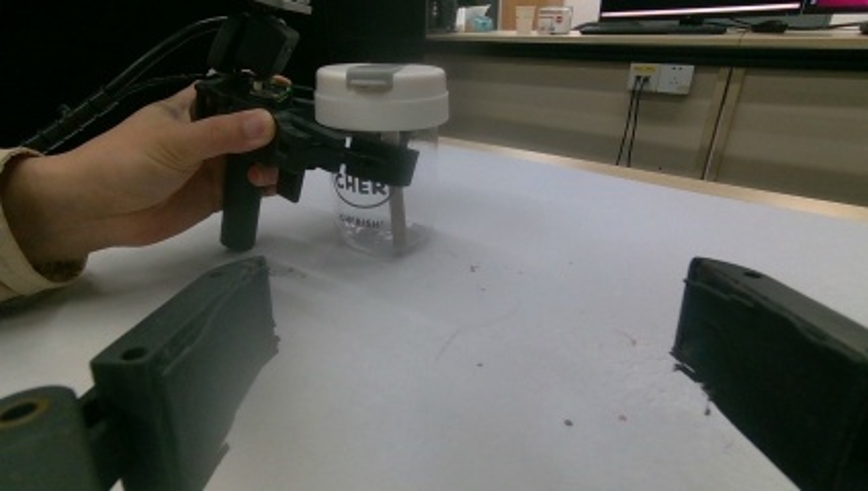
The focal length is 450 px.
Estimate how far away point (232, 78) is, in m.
0.254
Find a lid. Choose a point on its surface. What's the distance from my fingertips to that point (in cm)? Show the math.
Where the fingertips would meet: at (468, 271), depth ≈ 11.2 cm
Lid: at (375, 97), depth ≈ 24.4 cm
Forward = object depth − fingertip depth = 24.4 − 11.2 = 13.2 cm
Right of the fingertips ≈ -4.1 cm
Down from the fingertips ≈ -8.8 cm
Distance = √(forward² + right² + down²) = √(13.2² + (-4.1)² + (-8.8)²) = 16.4 cm
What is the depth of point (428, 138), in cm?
27.7
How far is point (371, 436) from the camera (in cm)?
17.4
